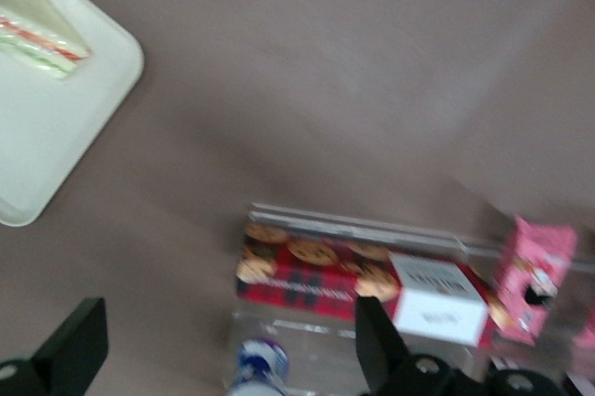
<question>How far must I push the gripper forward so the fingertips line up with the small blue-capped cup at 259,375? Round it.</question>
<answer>18 centimeters more.</answer>
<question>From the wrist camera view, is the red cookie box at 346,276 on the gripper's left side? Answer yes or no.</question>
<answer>no</answer>
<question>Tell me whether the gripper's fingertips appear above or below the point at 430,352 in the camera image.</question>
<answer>The gripper's fingertips appear above the point at 430,352 in the camera image.</answer>
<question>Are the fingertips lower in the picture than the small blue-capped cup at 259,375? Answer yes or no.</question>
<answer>No.</answer>
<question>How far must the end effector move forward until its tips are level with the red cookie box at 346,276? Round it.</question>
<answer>21 centimeters forward.</answer>
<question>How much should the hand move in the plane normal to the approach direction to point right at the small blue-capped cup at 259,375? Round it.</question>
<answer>It's 1 centimeter right and 16 centimeters down.</answer>
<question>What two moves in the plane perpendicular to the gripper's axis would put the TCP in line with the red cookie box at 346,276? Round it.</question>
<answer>It's 8 centimeters right and 8 centimeters down.</answer>
